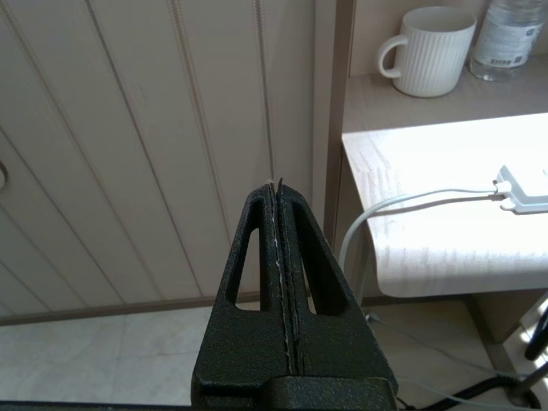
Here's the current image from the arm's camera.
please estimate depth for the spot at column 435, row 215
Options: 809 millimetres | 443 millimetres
443 millimetres
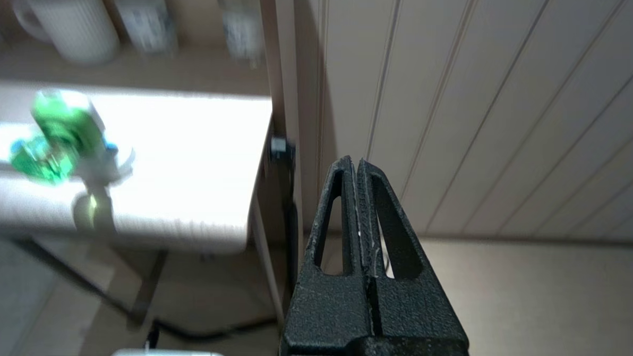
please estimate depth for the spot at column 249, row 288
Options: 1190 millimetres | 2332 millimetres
1190 millimetres
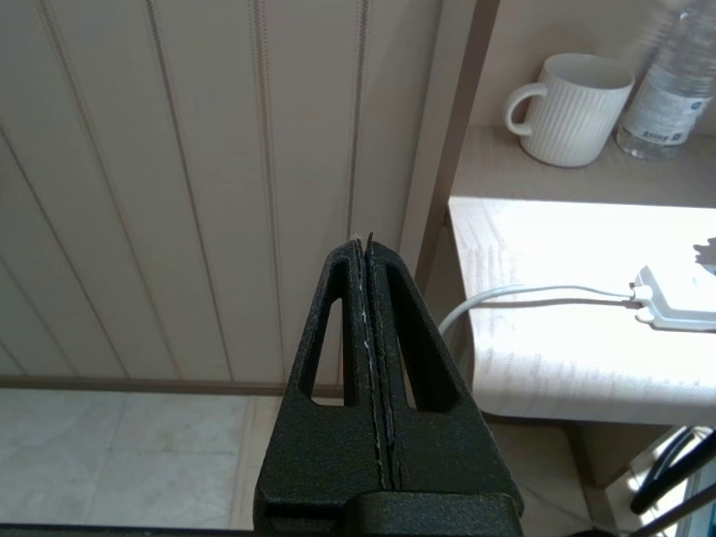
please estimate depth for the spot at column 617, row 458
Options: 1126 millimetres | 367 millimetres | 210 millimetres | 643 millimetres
1126 millimetres
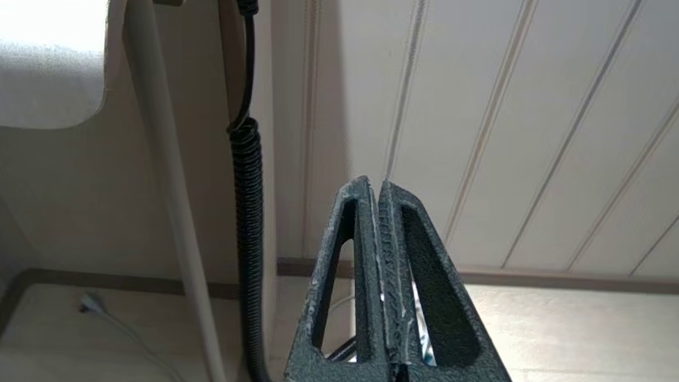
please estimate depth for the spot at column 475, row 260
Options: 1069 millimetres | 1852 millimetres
1069 millimetres
